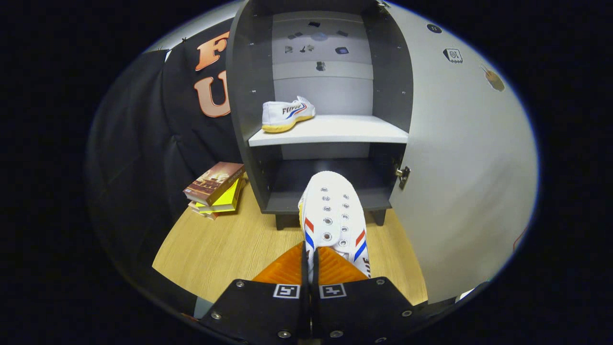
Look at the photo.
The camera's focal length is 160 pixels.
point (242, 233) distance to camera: 0.447 meters
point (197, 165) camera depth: 0.772 meters
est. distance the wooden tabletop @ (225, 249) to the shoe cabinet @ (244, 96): 0.478 meters
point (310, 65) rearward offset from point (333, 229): 0.242 meters
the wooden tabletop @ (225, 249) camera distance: 0.386 meters
